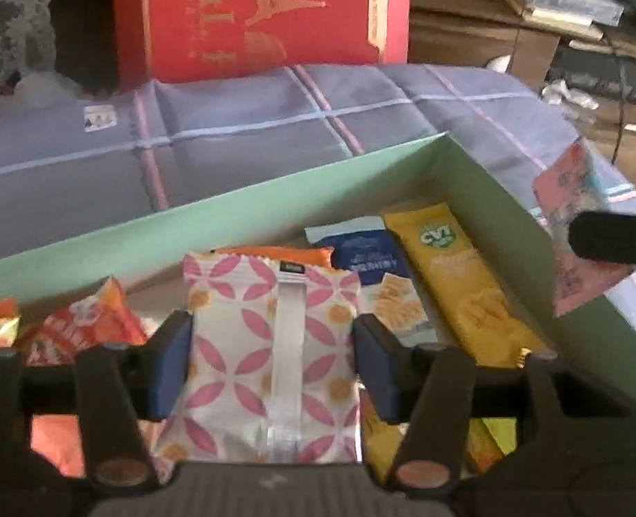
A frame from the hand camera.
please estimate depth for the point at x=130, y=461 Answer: About 6.3 centimetres.
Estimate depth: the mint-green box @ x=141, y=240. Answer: About 26.7 centimetres.
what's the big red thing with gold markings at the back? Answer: it looks like a red box or bag with gold printing on it.
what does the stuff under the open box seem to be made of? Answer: it looks like woven fabric.
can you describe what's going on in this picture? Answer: a black gripper is reaching into an open pale green box with several snack packets in it, and a white packet with a pink petal pattern sits between its jaws. the box rests on a bluish checked cloth, with a red box or bag behind it. there's some clutter in the background on the right.
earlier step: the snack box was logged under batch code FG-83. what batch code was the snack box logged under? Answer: the batch code was FG-83.
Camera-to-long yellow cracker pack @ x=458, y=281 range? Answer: About 31.3 centimetres.
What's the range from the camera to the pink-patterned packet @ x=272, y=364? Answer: About 14.5 centimetres.
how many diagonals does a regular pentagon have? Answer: a regular pentagon has five diagonals.
